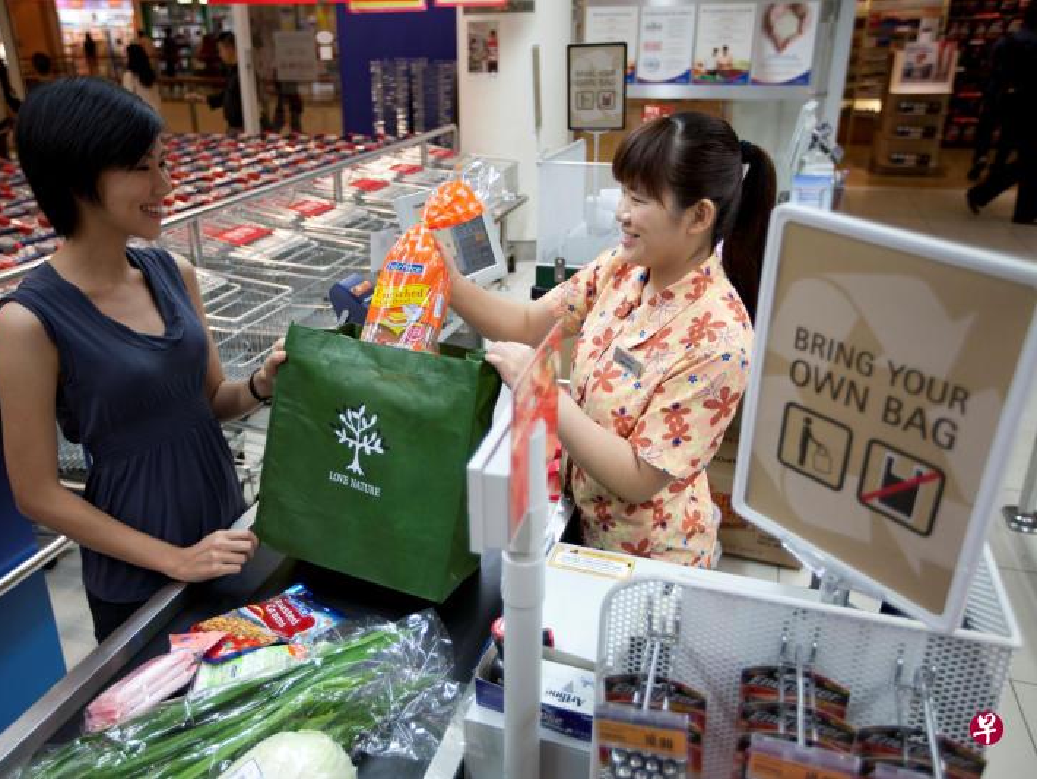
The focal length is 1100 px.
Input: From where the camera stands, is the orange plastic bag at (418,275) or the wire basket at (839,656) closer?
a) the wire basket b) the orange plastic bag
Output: a) the wire basket
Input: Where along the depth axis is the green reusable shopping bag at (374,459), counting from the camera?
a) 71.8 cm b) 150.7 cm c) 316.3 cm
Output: b) 150.7 cm
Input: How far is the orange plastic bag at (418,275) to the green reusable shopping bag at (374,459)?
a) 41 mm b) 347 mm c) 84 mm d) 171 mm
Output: b) 347 mm
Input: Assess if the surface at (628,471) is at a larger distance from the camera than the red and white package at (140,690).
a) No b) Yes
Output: b) Yes
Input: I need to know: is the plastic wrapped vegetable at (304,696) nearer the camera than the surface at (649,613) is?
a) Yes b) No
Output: b) No
